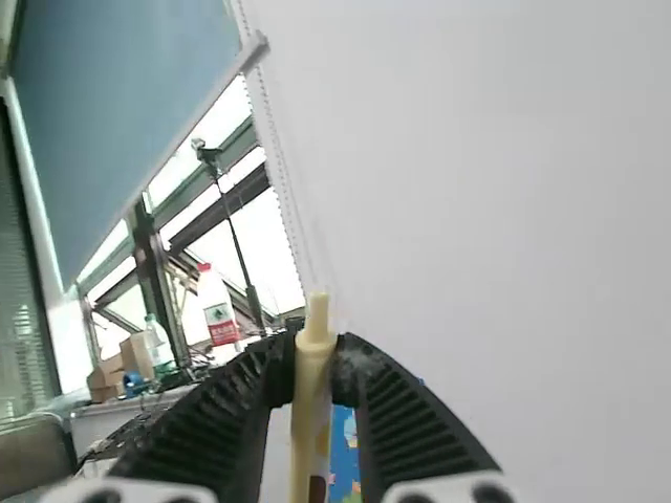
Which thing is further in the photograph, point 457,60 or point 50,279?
point 50,279

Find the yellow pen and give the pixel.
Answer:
(311,409)

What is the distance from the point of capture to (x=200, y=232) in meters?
1.42

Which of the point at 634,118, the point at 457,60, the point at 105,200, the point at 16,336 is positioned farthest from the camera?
the point at 16,336

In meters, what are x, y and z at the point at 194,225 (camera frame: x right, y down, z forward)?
(-0.457, -0.079, 1.426)

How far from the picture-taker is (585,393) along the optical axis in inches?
18.84

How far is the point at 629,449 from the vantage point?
0.45 m

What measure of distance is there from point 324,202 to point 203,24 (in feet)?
1.69

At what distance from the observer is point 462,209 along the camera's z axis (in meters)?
0.56

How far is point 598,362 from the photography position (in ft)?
1.53

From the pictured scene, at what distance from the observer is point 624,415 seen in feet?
1.49

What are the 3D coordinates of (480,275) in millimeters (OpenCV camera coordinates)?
(157, 27, 552)

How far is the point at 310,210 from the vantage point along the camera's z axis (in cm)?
75.7

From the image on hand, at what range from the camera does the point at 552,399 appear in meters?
0.50

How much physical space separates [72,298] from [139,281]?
3.073ft

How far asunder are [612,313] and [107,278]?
2.04m

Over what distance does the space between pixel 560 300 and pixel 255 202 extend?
80.6 centimetres

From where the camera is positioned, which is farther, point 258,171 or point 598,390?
point 258,171
